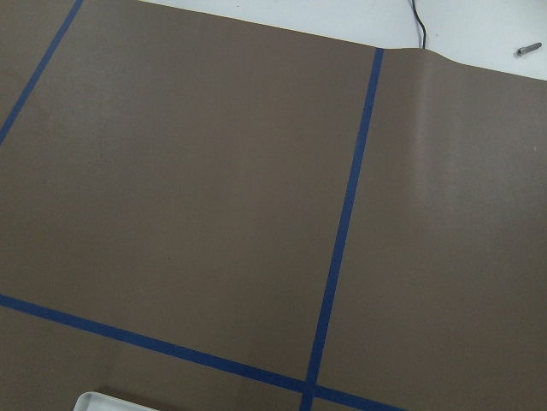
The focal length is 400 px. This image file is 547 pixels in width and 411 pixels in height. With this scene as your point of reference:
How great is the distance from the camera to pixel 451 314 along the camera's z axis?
38.1 centimetres

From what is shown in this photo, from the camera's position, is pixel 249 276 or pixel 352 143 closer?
pixel 249 276

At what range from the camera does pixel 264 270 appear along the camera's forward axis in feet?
1.31

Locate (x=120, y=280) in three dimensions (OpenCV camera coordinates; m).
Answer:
(-0.153, 0.072, 0.397)

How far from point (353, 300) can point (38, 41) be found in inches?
19.60

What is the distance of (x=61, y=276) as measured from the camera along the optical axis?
399 mm

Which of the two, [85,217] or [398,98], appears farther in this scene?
[398,98]

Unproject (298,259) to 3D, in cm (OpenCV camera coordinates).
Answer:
(2.5, 5.3, 40.2)

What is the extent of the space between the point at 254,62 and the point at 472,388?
16.50 inches

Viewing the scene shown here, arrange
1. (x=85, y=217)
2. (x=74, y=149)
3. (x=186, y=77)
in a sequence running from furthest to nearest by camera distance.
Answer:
(x=186, y=77)
(x=74, y=149)
(x=85, y=217)

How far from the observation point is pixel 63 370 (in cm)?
36.8

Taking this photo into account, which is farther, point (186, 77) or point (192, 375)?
point (186, 77)

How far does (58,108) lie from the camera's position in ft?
1.54

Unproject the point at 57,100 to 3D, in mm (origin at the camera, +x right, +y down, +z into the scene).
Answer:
(-258, -128, 473)

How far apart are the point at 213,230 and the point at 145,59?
242 mm

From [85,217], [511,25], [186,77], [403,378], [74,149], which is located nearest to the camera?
[403,378]

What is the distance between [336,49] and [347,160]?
15.4 cm

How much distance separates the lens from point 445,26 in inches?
25.10

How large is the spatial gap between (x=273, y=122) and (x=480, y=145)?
23.5cm

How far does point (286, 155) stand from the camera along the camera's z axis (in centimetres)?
44.4

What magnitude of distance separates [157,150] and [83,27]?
0.698 feet

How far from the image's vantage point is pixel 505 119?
0.46 meters

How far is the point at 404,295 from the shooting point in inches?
15.28
